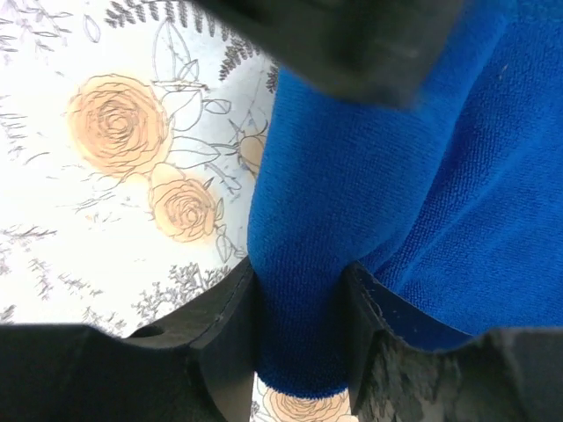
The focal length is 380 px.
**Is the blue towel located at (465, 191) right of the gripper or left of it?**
right

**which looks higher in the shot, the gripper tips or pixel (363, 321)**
the gripper tips

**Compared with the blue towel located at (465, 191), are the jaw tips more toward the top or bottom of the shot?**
bottom

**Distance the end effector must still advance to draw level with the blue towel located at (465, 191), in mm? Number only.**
20

